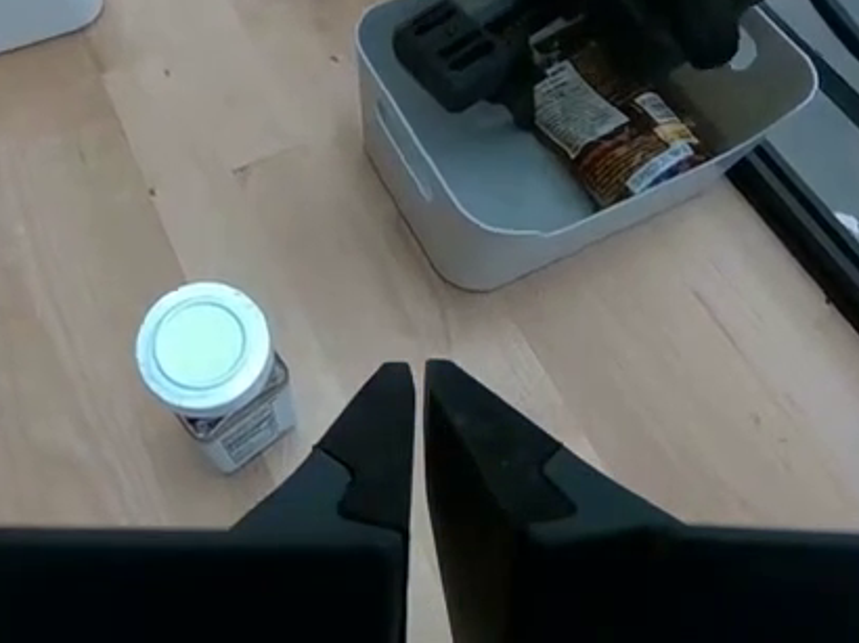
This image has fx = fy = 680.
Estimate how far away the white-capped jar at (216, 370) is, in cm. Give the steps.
Physical size ≈ 4.1 cm
Opposite edges: (168, 408), (270, 330)
Apparent size = √((270 - 168)² + (408 - 330)²) = 128 px
Depth = focal length × physical size / apparent size = 680 × 4.1 / 128 = 21.8 cm
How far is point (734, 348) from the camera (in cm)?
34.1
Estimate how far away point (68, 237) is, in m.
0.36
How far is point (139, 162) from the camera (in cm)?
38.1
